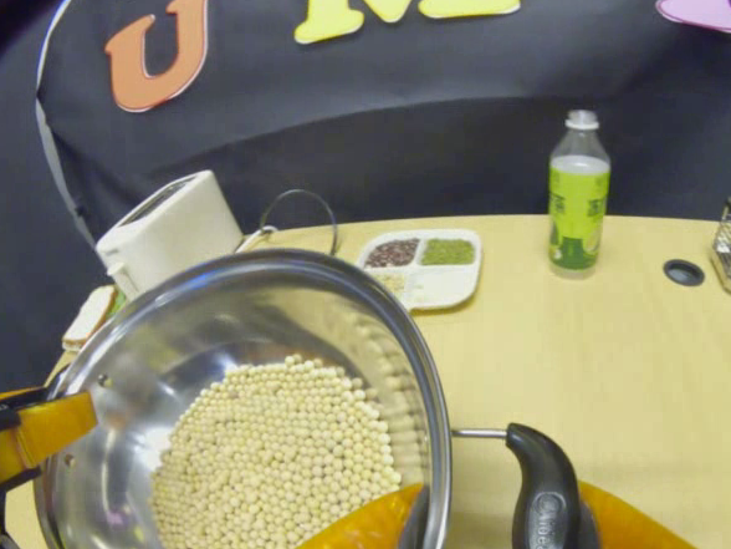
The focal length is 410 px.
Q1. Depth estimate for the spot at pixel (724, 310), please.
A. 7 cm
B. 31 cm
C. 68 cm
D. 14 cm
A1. B

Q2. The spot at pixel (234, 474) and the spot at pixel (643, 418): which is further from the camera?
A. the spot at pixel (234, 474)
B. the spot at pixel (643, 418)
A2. B

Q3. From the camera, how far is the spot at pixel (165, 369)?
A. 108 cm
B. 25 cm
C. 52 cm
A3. B

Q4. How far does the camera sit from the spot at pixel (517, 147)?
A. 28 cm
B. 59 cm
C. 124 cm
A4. B

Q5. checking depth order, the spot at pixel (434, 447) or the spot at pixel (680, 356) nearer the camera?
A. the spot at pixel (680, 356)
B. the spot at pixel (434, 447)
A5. B

